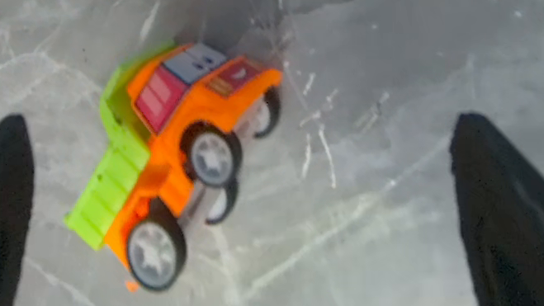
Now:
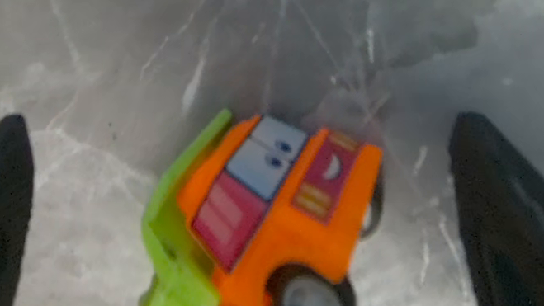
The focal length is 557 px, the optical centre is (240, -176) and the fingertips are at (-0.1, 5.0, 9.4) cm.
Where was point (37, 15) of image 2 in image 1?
out of view
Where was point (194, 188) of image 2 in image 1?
[139, 78]
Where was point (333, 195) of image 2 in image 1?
[235, 86]
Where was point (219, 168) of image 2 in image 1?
[158, 63]
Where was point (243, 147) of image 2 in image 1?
[178, 55]
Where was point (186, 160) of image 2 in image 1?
[136, 62]
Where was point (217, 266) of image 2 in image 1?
[150, 131]
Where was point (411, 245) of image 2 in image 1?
[298, 147]
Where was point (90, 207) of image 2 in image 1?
[62, 115]
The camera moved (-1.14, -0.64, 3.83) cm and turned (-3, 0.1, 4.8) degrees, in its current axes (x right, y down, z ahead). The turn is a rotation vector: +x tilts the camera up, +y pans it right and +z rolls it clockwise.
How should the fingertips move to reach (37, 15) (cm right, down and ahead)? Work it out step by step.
Same point in image 1: out of view, so can't triangulate
Estimated depth ~ 12.6 cm
Right of the camera ~ -4.6 cm
Down from the camera ~ 4.1 cm
From the fingertips = (right, down, depth) - fingertips = (-4.6, 4.1, 12.6) - (-0.1, 5.0, 9.4) = (-4.5, -0.9, 3.2) cm
Between the fingers? no
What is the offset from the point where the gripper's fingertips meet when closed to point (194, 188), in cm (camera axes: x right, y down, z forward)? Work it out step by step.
Same point in image 1: (139, 78)
Lens distortion: small
With the camera's turn undone = (139, 78) rotated by (3, -0.1, -4.8) degrees = (160, 51)
Parallax in y = 51 - 188 = -137 px
Pixels from centre = 51 - (-176) = 227 px
Depth = (focal length * move down - pixels from centre * move ahead) / parallax = (557 * (-0.64) - 227 * 3.83) / (-137) = (-356.48 - 869.41) / (-137) = -1225.89 / (-137) = 8.9 cm
Right of the camera ~ -0.7 cm
Down from the camera ~ 5.5 cm
From the fingertips = (right, down, depth) - fingertips = (-0.7, 5.5, 8.9) - (-0.1, 5.0, 9.4) = (-0.6, 0.5, -0.5) cm
Between the fingers? yes
